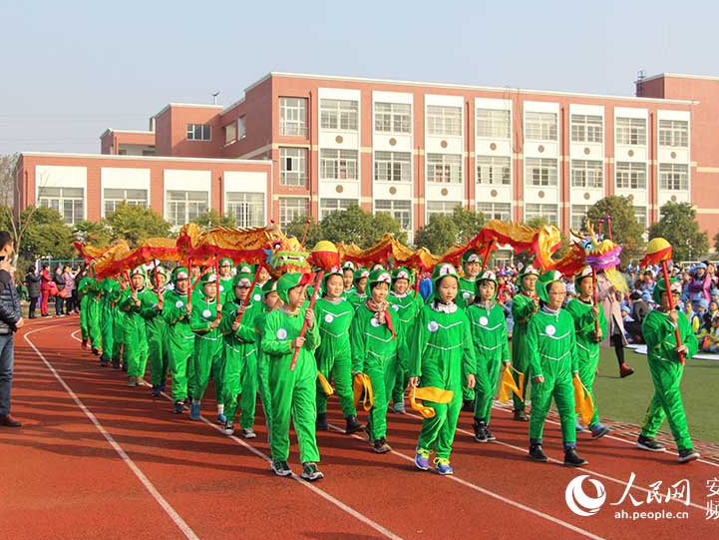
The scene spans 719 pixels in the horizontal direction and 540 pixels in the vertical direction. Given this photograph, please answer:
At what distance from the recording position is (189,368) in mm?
10933

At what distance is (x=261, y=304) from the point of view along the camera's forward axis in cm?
785

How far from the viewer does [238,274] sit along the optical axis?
10.1 meters

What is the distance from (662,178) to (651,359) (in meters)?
54.1

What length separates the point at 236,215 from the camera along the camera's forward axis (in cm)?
5063

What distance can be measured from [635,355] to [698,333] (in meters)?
1.56

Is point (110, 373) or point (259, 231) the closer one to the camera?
point (259, 231)

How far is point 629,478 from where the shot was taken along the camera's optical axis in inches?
287

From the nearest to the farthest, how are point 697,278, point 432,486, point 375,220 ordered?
1. point 432,486
2. point 697,278
3. point 375,220

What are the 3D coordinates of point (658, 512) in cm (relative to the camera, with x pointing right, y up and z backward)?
(211, -171, -628)

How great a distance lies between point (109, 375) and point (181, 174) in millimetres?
37572

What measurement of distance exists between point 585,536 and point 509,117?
51.0 metres

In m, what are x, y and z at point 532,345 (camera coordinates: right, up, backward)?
(1.56, -0.69, -8.03)

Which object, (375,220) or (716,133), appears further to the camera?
(716,133)

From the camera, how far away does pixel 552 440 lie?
29.0ft

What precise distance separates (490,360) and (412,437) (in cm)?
114

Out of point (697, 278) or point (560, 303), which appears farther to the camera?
point (697, 278)

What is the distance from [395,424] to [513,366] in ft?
5.74

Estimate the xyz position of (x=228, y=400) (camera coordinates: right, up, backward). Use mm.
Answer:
(-1417, -1417, -9629)

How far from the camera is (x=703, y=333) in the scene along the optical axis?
17.4 metres

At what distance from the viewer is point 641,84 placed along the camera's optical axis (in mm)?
66491

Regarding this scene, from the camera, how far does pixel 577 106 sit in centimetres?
5645

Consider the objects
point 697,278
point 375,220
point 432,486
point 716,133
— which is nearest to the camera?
point 432,486
